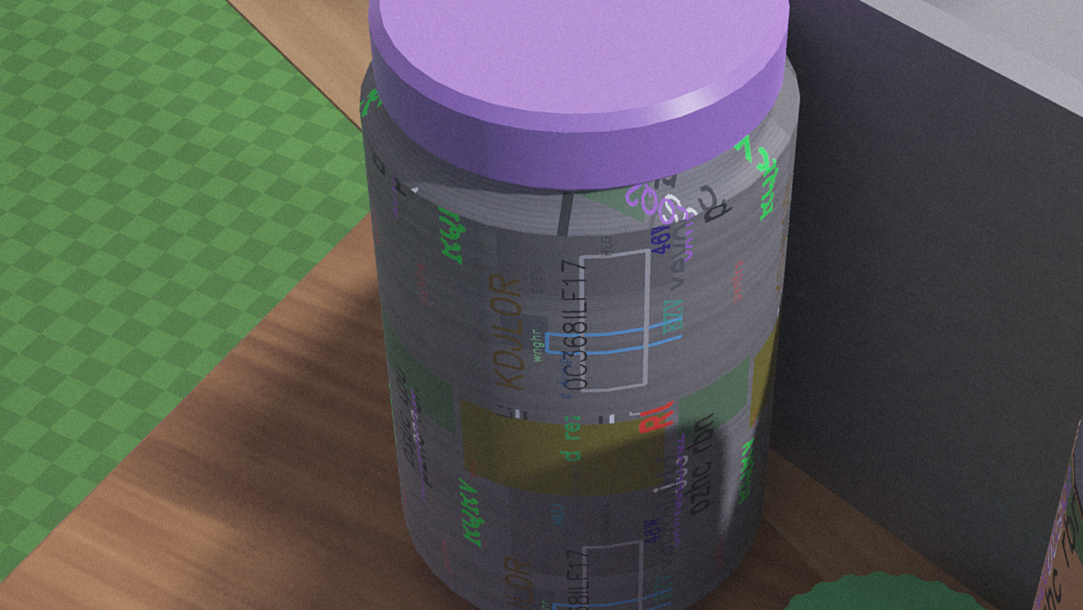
**Question:** Please report the distance between the lens and the spot at (867,406). (in millimeters) Tell me briefly.
**Answer:** Looking through the camera, the spot at (867,406) is about 375 millimeters away.

**Question:** How far from the camera would you say the spot at (681,242) is, in millimeters? Tell me briefly.
**Answer:** The distance between the lens and the spot at (681,242) is 303 millimeters.

**Question:** Is the spot at (415,240) farther from the camera than the spot at (584,608)? Answer yes or no.
**Answer:** No.

